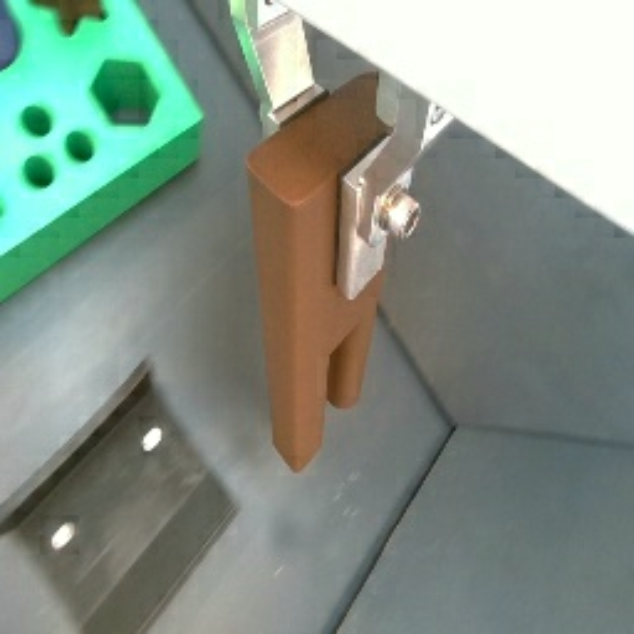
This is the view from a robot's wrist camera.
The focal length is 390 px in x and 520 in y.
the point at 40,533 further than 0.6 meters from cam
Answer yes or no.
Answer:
No
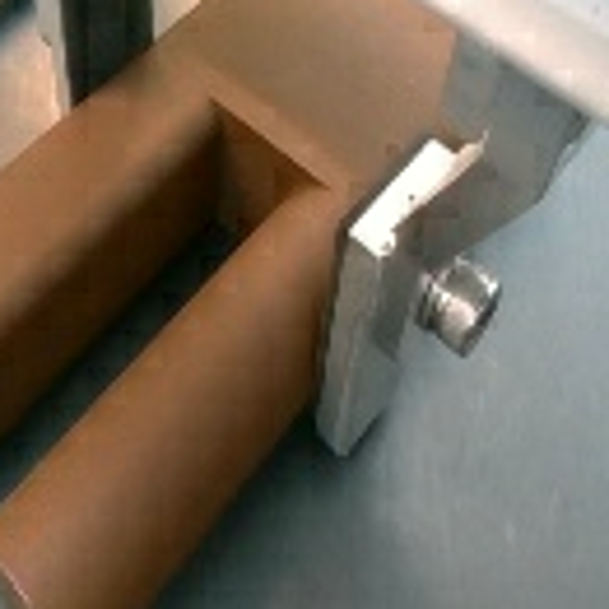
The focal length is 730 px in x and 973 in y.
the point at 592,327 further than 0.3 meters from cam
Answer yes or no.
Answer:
No
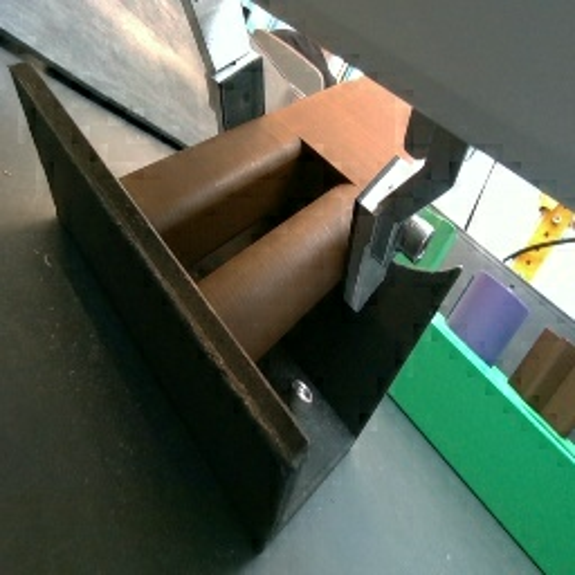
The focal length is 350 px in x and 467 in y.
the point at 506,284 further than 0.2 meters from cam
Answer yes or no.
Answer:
Yes
